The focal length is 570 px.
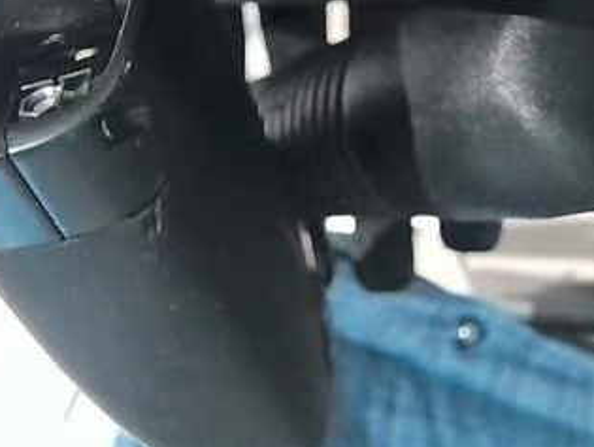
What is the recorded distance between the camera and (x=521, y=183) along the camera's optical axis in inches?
3.26

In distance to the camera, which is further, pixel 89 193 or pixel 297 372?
pixel 297 372

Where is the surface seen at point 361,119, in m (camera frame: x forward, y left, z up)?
(0.092, -0.011, 0.017)

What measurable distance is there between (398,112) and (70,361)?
6.0cm

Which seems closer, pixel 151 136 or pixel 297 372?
pixel 151 136

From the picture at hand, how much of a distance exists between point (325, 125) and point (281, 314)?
0.032 metres

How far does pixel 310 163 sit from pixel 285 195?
0.015 metres

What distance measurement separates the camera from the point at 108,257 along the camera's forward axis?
65 mm

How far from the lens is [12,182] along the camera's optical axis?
0.057 metres

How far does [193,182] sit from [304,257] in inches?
1.10

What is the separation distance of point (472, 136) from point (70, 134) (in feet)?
0.186

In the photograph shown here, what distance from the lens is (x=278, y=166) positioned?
8.5 cm

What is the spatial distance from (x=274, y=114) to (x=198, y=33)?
3.6cm

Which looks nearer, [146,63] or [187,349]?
[146,63]

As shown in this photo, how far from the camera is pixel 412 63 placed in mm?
86

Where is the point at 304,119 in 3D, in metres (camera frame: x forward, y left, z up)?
(0.096, -0.001, 0.018)

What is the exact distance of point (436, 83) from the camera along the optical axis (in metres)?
0.085

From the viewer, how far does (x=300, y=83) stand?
0.096m

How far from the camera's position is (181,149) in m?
0.063

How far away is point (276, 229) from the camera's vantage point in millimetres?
80

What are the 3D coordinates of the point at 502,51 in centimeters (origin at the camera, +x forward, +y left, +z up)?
(7.8, -2.9, 2.4)
